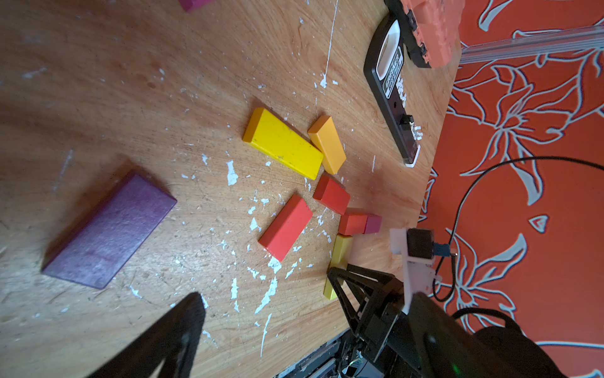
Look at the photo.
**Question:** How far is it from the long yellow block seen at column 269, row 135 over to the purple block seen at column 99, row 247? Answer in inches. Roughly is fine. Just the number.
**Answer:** 5

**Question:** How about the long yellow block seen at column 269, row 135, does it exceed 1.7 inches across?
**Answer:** no

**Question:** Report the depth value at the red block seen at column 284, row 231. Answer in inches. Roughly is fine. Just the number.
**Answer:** 8

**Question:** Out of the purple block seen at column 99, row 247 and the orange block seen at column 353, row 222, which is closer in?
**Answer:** purple block

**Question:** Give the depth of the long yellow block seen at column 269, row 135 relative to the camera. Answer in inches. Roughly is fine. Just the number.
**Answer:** 7

